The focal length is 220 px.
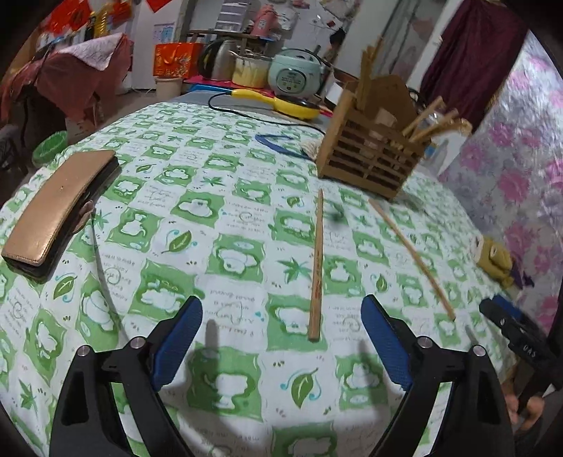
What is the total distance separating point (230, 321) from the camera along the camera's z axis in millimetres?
130

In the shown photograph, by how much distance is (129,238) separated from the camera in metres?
0.14

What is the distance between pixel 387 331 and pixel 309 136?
1.440 ft

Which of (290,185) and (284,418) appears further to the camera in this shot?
(290,185)

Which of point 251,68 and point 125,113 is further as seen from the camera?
point 125,113

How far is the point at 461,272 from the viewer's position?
0.26m

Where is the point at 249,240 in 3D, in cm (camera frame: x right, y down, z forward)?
(-2.8, 0.1, 18.4)

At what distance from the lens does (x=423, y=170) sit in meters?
0.64

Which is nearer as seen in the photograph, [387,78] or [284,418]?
[284,418]

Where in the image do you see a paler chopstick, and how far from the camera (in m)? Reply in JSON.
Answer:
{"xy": [412, 253], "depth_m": 0.249}

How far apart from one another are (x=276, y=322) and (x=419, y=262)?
8.24 inches

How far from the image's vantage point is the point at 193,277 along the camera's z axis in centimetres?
14.3

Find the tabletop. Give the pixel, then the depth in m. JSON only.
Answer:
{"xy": [225, 246], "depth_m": 0.171}

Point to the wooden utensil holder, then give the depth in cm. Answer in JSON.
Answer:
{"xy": [373, 155], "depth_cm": 28.1}

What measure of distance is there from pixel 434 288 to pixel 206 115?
0.51 m

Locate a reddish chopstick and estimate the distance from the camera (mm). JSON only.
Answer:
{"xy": [317, 267], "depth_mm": 183}

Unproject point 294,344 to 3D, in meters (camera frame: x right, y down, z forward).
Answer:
(0.008, 0.070, 0.132)

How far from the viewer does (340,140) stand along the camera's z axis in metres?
0.27

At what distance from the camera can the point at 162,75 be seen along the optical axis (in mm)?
1226

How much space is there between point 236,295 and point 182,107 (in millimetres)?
486

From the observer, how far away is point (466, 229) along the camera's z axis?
1.338ft

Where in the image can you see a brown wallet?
(56, 207)
